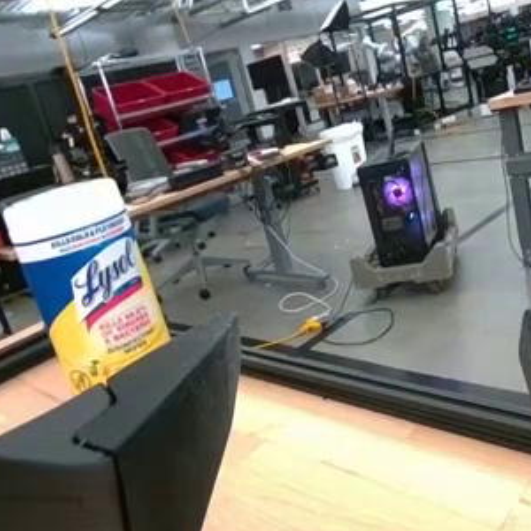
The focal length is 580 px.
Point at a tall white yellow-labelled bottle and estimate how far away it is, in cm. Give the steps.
Location: (66, 223)
Edges: (35, 300), (141, 261)
Size in the image = √((141 − 35)² + (300 − 261)²) = 113 px
True size ≈ 9.8 cm
Depth = focal length × true size ÷ size in the image = 580 × 9.8 ÷ 113 = 50.3 cm
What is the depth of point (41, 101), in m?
4.48
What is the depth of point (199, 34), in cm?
480.5
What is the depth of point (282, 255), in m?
3.14
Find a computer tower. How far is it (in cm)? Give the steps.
Location: (397, 184)
Edges: (391, 160), (415, 263)
Size in the image = √((415 − 391)² + (263 − 160)²) = 106 px
True size ≈ 47.9 cm
Depth = focal length × true size ÷ size in the image = 580 × 47.9 ÷ 106 = 262.1 cm
